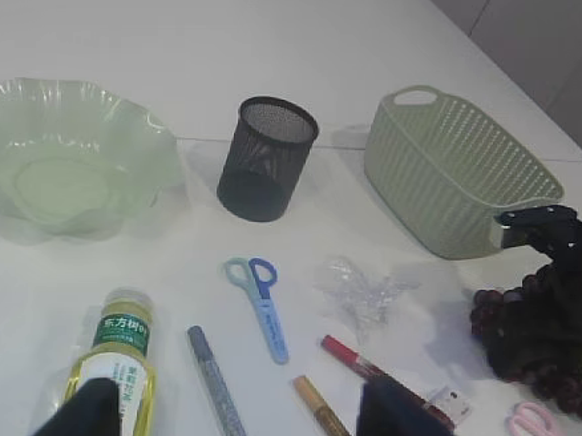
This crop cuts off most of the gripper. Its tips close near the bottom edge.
How distant is the bottle at pixel (x=116, y=356) from the gripper fingertips, in m?
0.340 m
Work out how far left or right the silver glue pen at pixel (x=219, y=396) is from the claw. In m, please.
0.011 m to the left
What is the projected distance from the fingertips to the silver glue pen at pixel (x=219, y=396) along the approach direction, in m?
0.332 m
